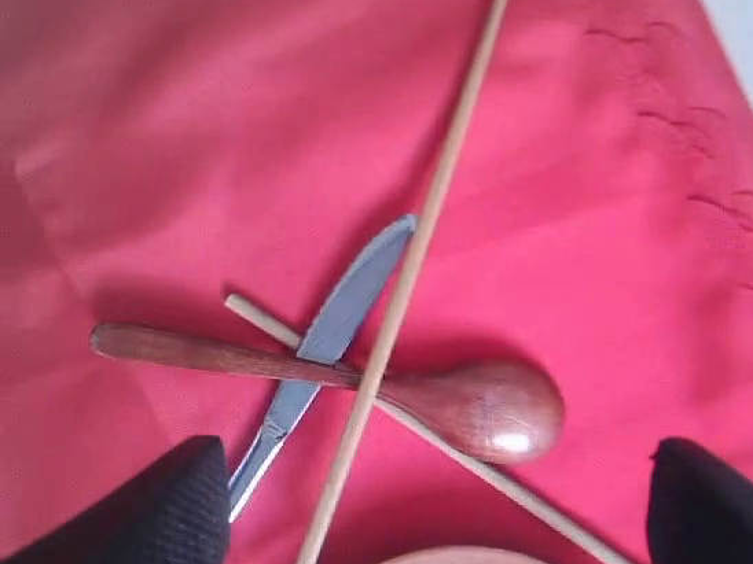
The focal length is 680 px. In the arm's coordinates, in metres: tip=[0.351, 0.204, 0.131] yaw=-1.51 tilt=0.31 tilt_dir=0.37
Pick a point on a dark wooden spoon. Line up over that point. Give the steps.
Dark wooden spoon: at (499, 410)
Where the gripper would land: (464, 359)
Error right in the picture ≈ 0.013 m
Error up in the picture ≈ -0.017 m
Picture right, in the arm's axes = (cos(yaw), sin(yaw)) = (cos(-1.51), sin(-1.51)) = (0.061, -0.998)
Picture up, in the arm's axes = (-sin(yaw), cos(yaw)) = (0.998, 0.061)
Move = error right * picture right + error up * picture up = 0.013 * (0.061, -0.998) + (-0.017) * (0.998, 0.061) = (-0.016, -0.014) m
New position = tip + move = (0.351, 0.204) + (-0.016, -0.014) = (0.335, 0.190) m
Distance to move = sqrt((-0.016)^2 + (-0.014)^2) = 0.021 m
Lined up to begin with (within 0.02 m)? 0.021 >= 0.02, so no
